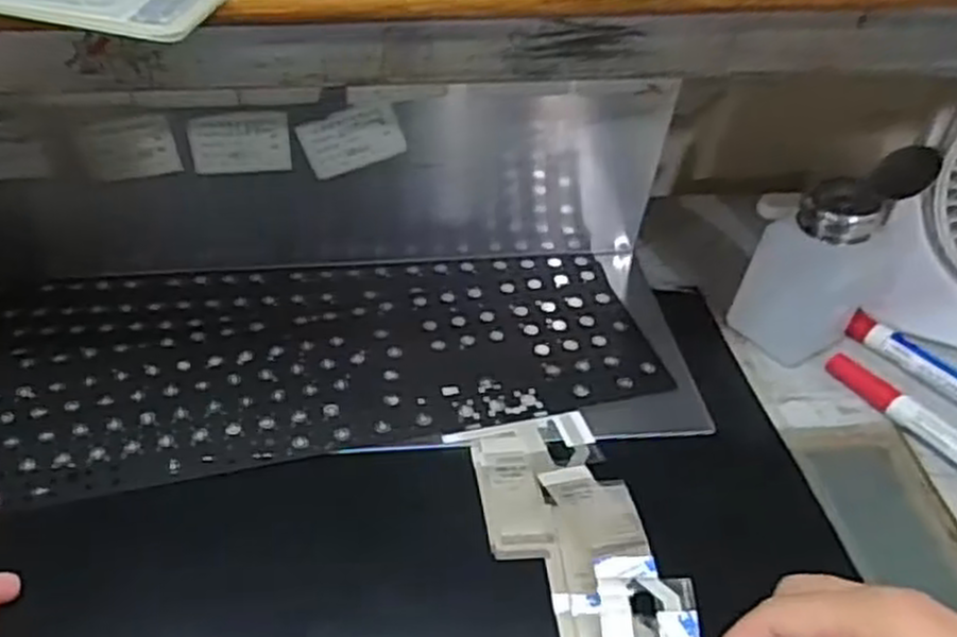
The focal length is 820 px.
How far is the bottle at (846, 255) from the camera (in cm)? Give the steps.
Edge pixels: (916, 145), (785, 366)
Real size ~ 15.1 cm
Apparent size = sqrt((916 - 785)**2 + (366 - 145)**2) = 257 px
Depth = focal length * real size / apparent size = 820 * 15.1 / 257 = 48.2 cm
